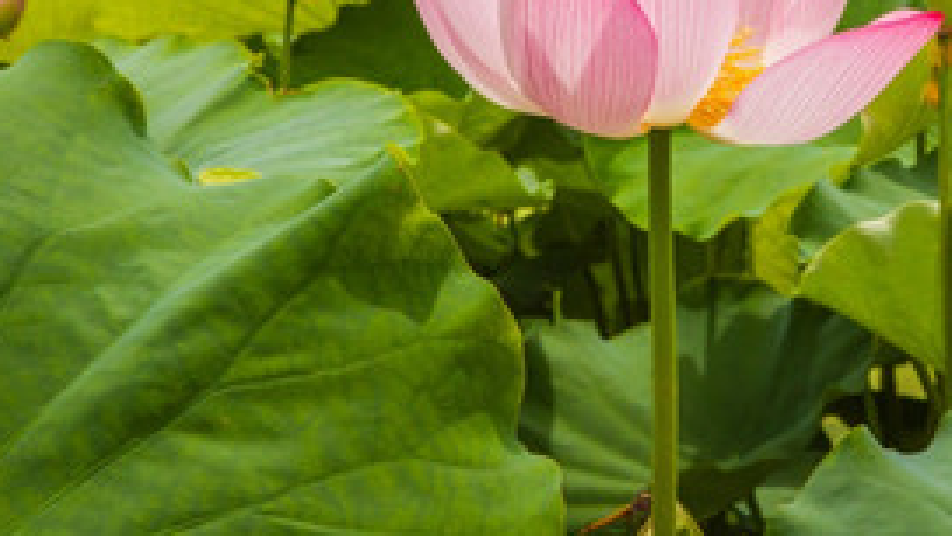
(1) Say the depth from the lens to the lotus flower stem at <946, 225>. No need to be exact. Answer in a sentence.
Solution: The lotus flower stem at <946, 225> lies at roughly 1339 millimeters from the camera.
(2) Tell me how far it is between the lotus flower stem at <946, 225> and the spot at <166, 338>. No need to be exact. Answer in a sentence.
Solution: The real-world distance between the lotus flower stem at <946, 225> and the spot at <166, 338> is approximately 424 millimeters.
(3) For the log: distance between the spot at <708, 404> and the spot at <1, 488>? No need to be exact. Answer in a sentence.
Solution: The estimated distance from the spot at <1, 488> to the spot at <708, 404> is 554 millimeters.
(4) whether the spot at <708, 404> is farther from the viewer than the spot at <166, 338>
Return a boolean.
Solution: true
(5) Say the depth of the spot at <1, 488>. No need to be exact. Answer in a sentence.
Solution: The spot at <1, 488> has a depth from the camera of 1027 millimeters.
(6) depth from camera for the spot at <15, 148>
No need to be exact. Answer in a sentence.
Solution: Measured from the camera, the spot at <15, 148> is 1119 millimeters away.
